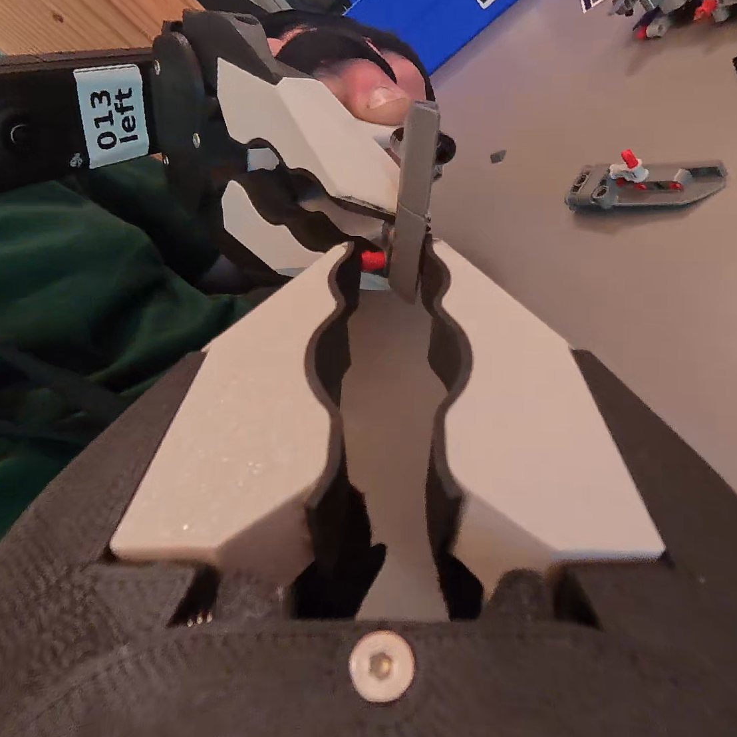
Operator: Say the depth of the surface at 72,259. Report lengths in centimetres.
Robot: 29.9 centimetres.
Operator: please estimate depth for the surface at 498,160
Report lengths in centimetres.
Robot: 33.6 centimetres.
Operator: What's the distance from my viewpoint to the surface at 637,476? Report lengths in centimetres.
Robot: 7.3 centimetres.
Operator: Tell me how far into the scene the surface at 441,223 sits, measured from the camera. Report lengths in centimetres.
Robot: 34.6 centimetres.
